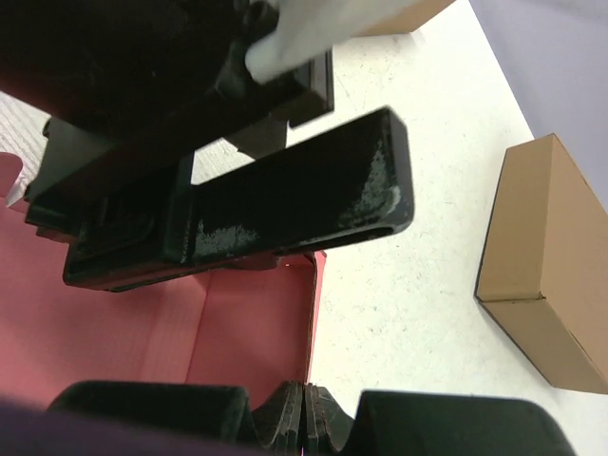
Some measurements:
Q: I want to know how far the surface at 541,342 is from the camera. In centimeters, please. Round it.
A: Around 38 cm
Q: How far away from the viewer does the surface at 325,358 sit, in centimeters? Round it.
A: Around 26 cm
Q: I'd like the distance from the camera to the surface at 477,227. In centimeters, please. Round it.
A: Around 42 cm
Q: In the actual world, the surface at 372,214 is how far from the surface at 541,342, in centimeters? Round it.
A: Around 41 cm
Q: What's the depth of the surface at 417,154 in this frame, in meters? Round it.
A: Around 0.38 m
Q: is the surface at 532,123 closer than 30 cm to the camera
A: No
